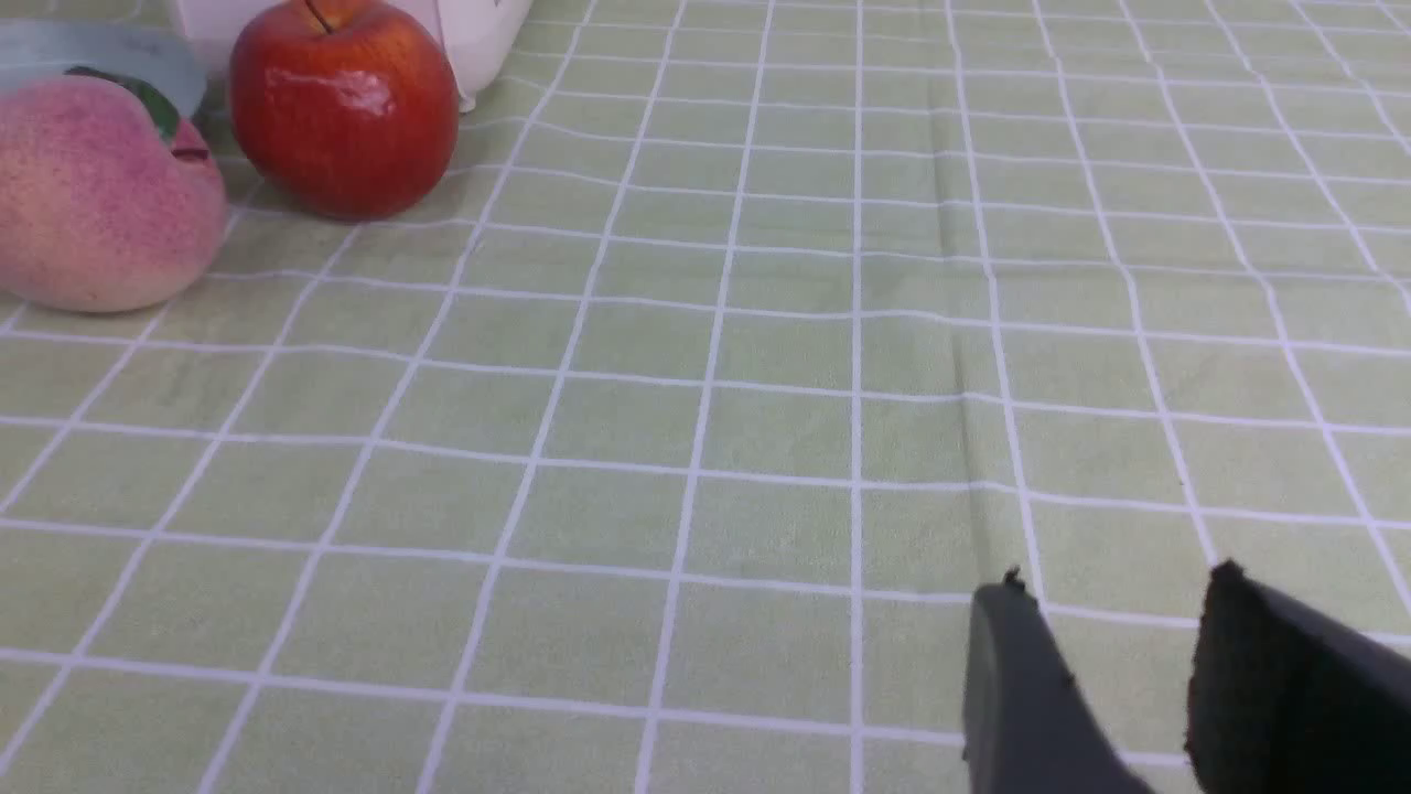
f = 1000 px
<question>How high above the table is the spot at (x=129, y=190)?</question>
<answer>About 5.2 centimeters</answer>
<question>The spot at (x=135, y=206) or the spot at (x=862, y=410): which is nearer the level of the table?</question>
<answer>The spot at (x=862, y=410)</answer>
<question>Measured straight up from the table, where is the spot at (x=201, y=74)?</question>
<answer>About 2.6 centimeters</answer>
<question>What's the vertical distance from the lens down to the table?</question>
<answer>About 21.5 centimeters</answer>
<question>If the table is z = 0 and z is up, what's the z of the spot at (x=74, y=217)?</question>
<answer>About 5.0 centimeters</answer>
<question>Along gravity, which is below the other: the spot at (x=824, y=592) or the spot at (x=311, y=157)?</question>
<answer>The spot at (x=824, y=592)</answer>
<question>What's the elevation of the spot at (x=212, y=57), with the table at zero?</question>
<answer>About 3.6 centimeters</answer>
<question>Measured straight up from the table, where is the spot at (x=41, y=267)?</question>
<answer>About 3.5 centimeters</answer>
